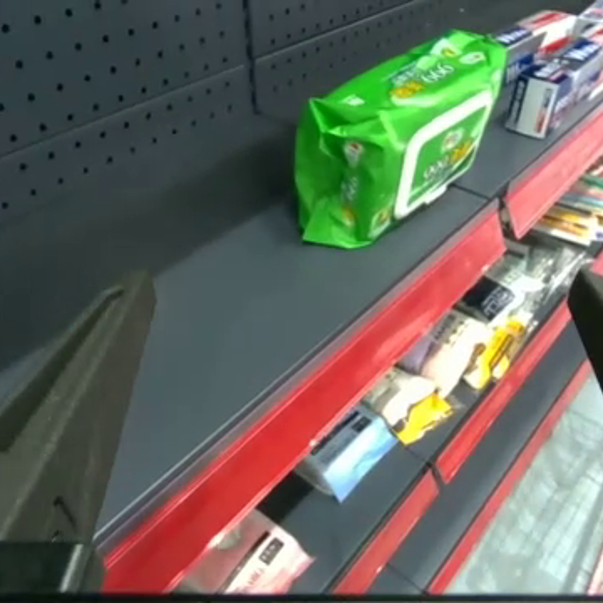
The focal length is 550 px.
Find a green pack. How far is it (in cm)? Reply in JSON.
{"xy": [401, 134], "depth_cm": 36.5}
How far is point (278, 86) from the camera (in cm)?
64.9
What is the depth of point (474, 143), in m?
0.459
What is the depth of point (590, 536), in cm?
120.2
